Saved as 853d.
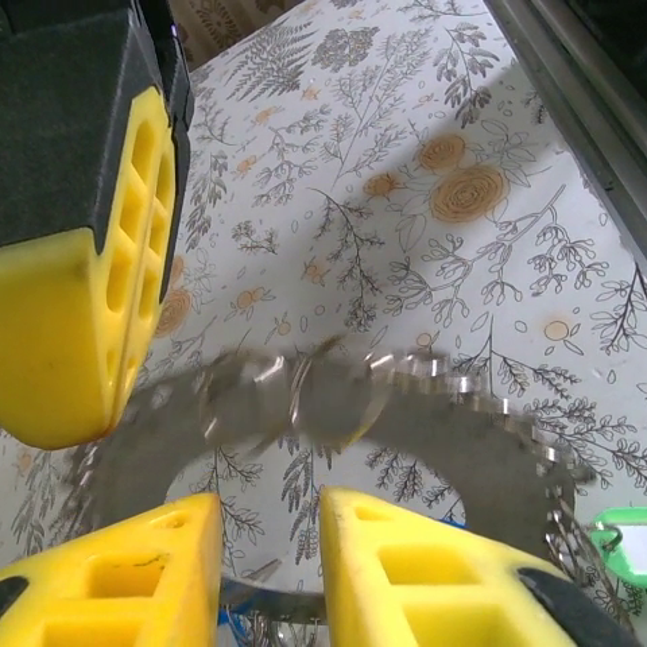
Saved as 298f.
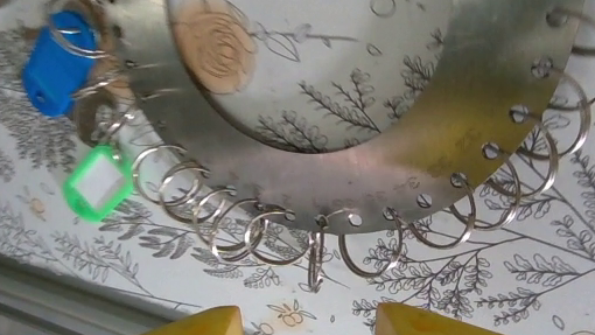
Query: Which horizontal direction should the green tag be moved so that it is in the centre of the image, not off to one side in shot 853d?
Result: left
